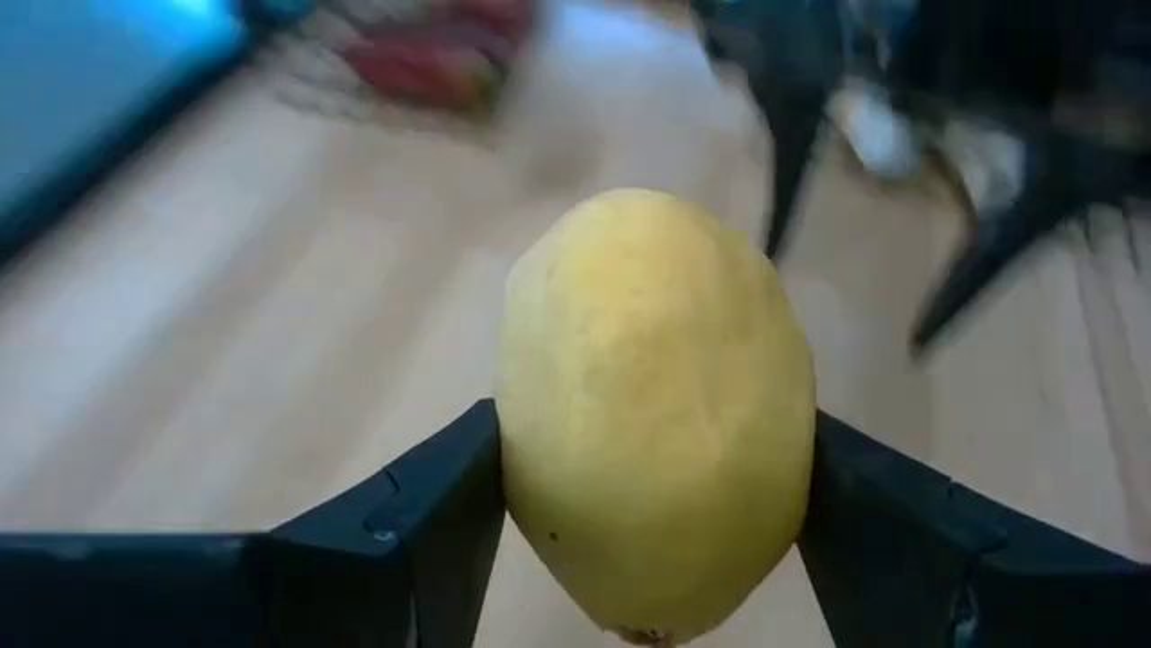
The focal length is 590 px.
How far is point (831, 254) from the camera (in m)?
0.370
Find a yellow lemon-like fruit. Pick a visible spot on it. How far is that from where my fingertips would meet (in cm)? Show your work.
Where the fingertips would meet: pixel (634, 431), depth ≈ 11.0 cm
Yellow lemon-like fruit: pixel (657, 386), depth ≈ 8.3 cm
Forward = object depth − fingertip depth = 8.3 − 11.0 = -2.7 cm
Right of the fingertips ≈ 0.1 cm
Down from the fingertips ≈ -1.1 cm
Total distance = √(forward² + right² + down²) = √((-2.7)² + 0.1² + (-1.1)²) = 2.9 cm
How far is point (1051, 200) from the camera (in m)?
0.188
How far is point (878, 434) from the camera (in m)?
0.304
